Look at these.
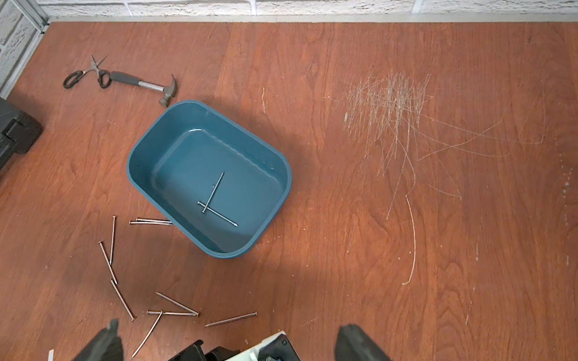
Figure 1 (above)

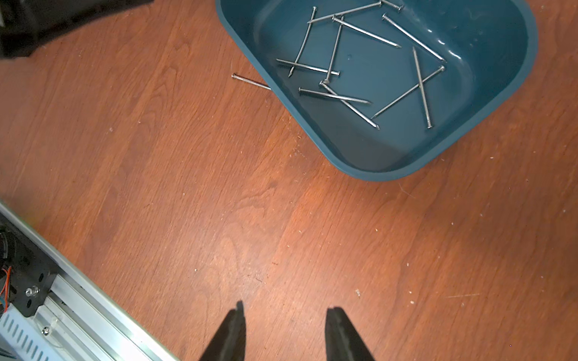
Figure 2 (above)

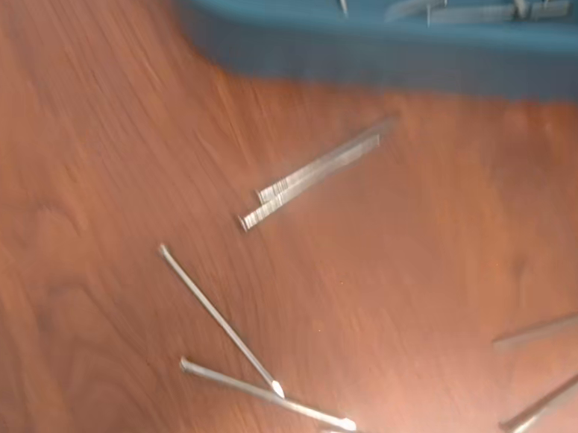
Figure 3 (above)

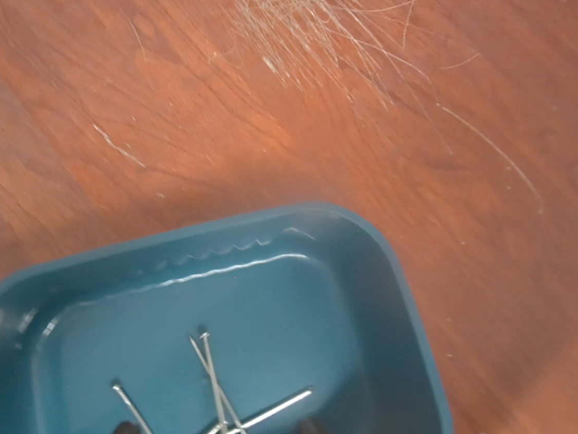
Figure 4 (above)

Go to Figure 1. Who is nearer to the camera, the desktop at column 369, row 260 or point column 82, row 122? the desktop at column 369, row 260
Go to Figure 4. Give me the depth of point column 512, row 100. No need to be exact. 14 inches
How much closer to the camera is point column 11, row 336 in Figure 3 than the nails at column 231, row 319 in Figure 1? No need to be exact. 8 inches
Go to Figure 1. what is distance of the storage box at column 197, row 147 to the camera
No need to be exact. 20 inches
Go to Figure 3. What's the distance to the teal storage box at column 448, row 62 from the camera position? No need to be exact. 8 inches
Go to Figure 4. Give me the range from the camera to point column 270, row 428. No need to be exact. 9 inches
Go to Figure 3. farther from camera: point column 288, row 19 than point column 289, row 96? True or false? false
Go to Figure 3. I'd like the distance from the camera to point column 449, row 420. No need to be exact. 8 inches
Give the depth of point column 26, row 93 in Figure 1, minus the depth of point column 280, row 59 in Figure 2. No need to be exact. 11 inches
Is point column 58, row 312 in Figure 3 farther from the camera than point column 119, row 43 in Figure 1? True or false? false
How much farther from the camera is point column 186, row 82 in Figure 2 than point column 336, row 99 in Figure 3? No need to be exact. 3 inches
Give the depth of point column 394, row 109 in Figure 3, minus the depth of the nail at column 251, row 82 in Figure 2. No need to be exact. -2 inches
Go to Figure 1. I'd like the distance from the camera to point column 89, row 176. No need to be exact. 19 inches
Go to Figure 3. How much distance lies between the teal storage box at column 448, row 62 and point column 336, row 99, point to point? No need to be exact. 2 inches
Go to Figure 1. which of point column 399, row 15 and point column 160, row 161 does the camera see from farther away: point column 399, row 15
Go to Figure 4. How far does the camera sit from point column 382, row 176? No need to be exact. 12 inches
